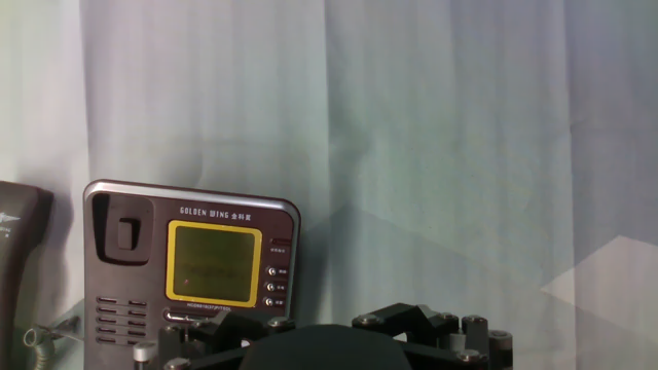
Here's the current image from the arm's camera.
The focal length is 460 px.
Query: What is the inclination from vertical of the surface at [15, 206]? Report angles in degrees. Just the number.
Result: 73
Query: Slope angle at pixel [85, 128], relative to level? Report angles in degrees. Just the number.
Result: 0
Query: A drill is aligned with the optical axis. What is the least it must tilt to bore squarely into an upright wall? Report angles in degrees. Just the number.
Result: 89
